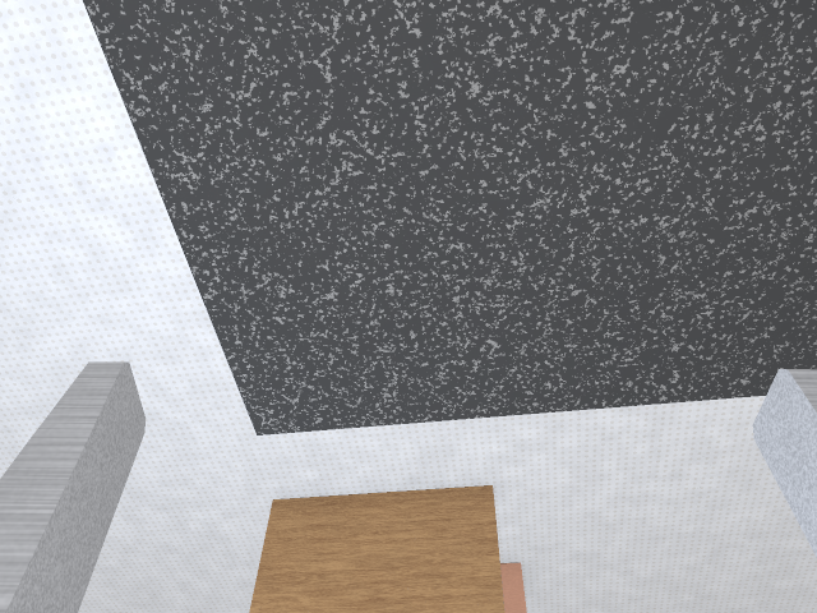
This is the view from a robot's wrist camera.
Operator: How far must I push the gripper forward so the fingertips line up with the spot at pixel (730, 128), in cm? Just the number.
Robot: 21.7
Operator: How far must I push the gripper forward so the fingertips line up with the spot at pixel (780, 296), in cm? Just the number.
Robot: 21.6
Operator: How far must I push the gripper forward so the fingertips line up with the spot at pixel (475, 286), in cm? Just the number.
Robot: 22.1
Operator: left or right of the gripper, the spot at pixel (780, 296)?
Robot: right
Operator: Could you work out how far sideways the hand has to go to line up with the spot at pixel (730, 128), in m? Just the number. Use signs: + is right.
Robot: +0.141
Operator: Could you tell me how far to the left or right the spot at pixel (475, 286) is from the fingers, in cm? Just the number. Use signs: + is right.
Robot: +3.5
